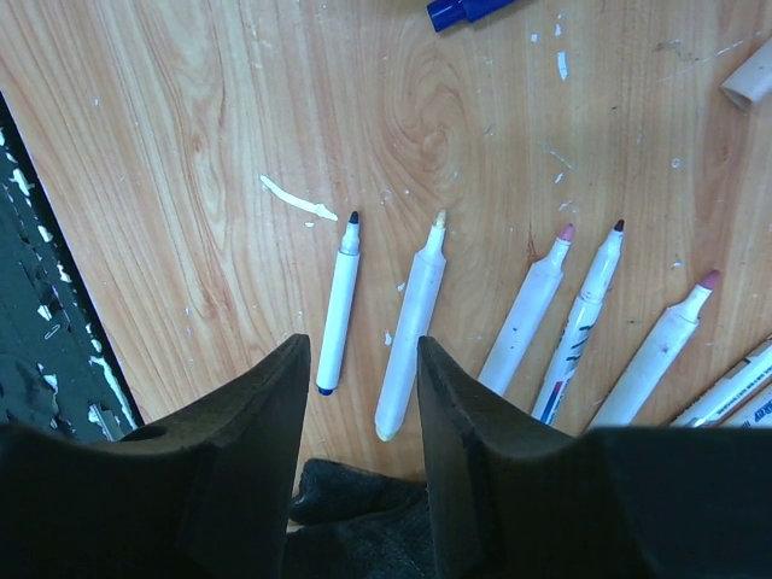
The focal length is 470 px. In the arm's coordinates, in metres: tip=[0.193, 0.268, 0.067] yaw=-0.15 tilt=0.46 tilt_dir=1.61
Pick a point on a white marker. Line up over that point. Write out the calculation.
White marker: at (425, 280)
Where the gripper would land: (379, 281)
Error right in the image: about 0.019 m
Error up in the image: about 0.005 m
Image right, in the arm's axes = (cos(yaw), sin(yaw)) = (cos(-0.15), sin(-0.15)) = (0.989, -0.149)
Image up, in the arm's axes = (-sin(yaw), cos(yaw)) = (0.149, 0.989)
Move = error right * image right + error up * image up = 0.019 * (0.989, -0.149) + 0.005 * (0.149, 0.989) = (0.020, 0.002) m
Target = tip + move = (0.193, 0.268) + (0.020, 0.002) = (0.213, 0.270) m
Length of the move = sqrt(0.020^2 + 0.002^2) = 0.02010 m
Lined up to begin with (within 0.02 m)? 0.02010 >= 0.02, so no
